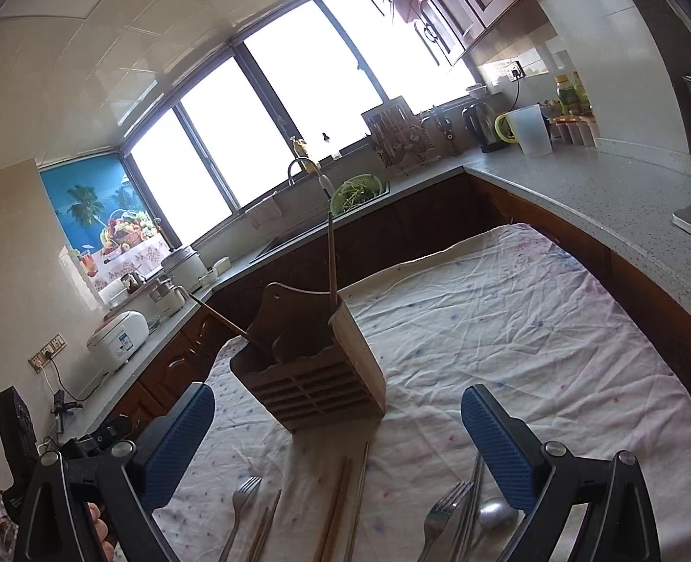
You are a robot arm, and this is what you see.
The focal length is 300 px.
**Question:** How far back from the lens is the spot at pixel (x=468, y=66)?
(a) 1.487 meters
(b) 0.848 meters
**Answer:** a

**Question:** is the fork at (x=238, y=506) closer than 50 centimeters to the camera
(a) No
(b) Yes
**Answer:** b

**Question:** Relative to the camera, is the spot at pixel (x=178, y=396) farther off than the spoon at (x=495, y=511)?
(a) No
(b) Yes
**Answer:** b

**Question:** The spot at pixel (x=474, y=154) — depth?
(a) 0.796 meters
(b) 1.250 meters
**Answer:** b

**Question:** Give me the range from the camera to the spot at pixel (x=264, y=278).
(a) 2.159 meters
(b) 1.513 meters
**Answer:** b

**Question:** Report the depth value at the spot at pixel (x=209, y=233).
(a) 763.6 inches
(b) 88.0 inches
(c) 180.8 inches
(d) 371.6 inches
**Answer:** b

